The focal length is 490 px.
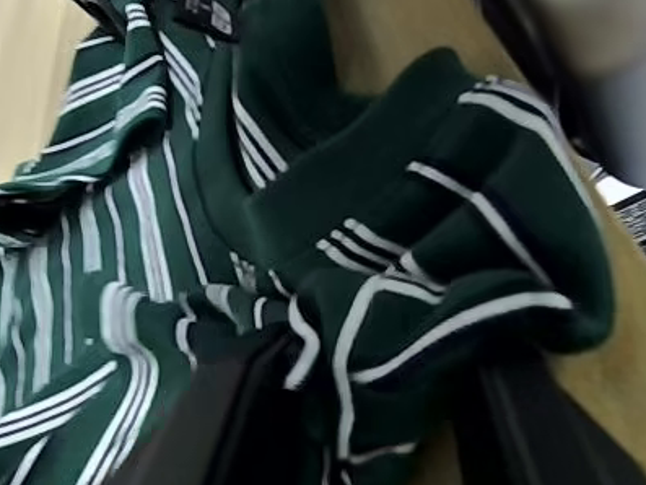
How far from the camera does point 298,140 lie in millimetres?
146

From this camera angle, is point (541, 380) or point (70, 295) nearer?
point (541, 380)

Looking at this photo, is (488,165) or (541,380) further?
(488,165)

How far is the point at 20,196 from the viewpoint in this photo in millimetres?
231

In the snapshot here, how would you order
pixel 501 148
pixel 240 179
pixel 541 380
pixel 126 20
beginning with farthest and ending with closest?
pixel 126 20
pixel 240 179
pixel 501 148
pixel 541 380

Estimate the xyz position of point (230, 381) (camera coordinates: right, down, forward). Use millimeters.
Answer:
(-13, 20, 68)

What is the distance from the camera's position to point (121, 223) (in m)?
0.20

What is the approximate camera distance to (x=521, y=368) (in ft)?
0.22

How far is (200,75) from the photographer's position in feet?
0.65

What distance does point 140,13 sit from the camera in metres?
0.23

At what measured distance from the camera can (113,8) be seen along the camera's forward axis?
23.5cm

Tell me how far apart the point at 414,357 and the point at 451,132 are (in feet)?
0.16

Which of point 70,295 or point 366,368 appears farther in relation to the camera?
point 70,295

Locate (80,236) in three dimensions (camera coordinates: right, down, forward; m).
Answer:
(-0.102, -0.002, 0.212)

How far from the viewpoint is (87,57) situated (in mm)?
267

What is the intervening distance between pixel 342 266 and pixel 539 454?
0.198ft

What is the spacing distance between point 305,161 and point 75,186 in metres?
0.15

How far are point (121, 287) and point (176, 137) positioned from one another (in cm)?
6.3

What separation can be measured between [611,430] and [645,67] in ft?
0.33

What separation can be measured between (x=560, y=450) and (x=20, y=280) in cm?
23.8

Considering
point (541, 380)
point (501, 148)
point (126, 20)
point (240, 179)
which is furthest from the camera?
point (126, 20)

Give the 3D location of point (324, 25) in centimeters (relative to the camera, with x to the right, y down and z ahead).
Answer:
(0.1, -6.0, 14.9)

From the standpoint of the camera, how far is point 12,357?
0.662ft
